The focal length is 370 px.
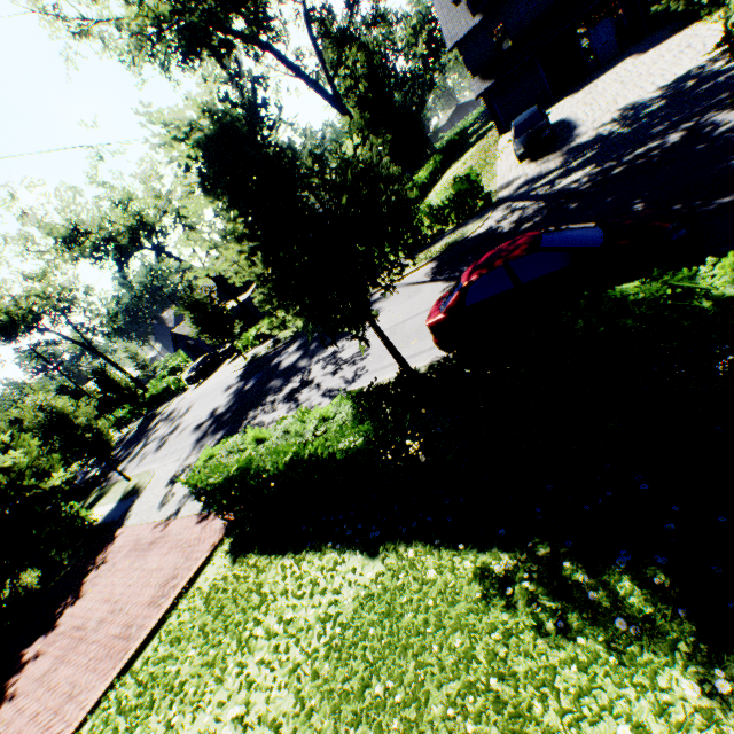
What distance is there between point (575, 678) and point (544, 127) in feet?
72.0

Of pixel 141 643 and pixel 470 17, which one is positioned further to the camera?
pixel 470 17

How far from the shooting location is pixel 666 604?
3.04m

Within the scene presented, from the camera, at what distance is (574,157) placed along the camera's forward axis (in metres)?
15.7

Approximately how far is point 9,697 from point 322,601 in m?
9.03

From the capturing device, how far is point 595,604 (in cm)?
331

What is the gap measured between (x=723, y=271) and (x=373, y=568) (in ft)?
17.6

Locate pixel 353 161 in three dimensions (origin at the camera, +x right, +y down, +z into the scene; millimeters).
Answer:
(-232, -3629, 6469)

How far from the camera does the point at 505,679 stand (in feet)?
10.6

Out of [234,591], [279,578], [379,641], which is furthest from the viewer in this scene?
[234,591]

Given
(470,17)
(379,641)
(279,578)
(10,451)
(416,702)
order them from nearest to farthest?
1. (416,702)
2. (379,641)
3. (279,578)
4. (10,451)
5. (470,17)

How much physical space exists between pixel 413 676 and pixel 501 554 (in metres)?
1.57

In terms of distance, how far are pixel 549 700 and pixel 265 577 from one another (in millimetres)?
4901

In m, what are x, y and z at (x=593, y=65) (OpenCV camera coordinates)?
(16.73, -22.24, 27.11)

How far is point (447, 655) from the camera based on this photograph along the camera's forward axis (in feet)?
12.1

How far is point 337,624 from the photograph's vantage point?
4727mm

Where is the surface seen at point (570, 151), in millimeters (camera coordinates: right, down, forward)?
(9118, -9631, 16438)

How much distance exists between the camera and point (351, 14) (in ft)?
63.8

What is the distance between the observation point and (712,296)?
11.4 ft

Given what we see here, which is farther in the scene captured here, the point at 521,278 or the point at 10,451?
the point at 10,451

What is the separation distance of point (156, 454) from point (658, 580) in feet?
78.5

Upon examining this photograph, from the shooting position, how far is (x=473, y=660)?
3.56m

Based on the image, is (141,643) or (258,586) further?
(141,643)
